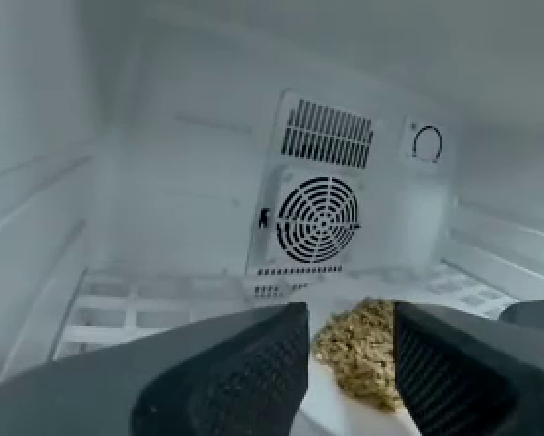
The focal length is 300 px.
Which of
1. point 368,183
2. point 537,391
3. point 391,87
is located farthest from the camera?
point 368,183

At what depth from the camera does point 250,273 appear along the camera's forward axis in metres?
0.27

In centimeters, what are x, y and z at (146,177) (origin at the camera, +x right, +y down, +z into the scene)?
(-9.2, -2.7, 21.6)

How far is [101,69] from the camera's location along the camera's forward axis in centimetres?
14.5

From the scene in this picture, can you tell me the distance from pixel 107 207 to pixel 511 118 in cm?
34.5

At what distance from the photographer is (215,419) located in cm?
6.6

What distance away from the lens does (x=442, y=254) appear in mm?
324

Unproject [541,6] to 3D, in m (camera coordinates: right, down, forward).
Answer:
(0.099, -0.078, 0.063)

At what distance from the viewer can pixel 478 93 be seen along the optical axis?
0.18m

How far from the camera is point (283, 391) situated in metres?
0.10

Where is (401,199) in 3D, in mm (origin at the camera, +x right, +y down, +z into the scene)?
(138, -17, 298)

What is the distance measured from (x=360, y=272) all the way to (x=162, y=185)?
0.669 ft

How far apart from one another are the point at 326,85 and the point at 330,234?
13.4cm

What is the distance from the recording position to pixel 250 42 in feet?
0.65

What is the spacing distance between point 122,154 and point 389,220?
25.3cm

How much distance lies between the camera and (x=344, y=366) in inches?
6.19

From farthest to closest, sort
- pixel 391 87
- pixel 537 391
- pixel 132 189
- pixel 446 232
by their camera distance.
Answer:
pixel 446 232, pixel 391 87, pixel 132 189, pixel 537 391

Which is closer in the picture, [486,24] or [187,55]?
[486,24]

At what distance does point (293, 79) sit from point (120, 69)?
12.7 centimetres

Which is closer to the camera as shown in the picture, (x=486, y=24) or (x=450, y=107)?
(x=486, y=24)

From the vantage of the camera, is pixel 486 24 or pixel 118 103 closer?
pixel 486 24

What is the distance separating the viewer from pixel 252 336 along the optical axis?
0.281ft

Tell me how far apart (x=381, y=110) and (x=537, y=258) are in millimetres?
214
